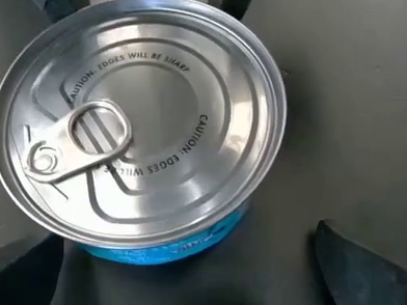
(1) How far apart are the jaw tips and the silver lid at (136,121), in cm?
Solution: Straight-line range from the fingertips to the silver lid at (136,121): 4.3 cm.
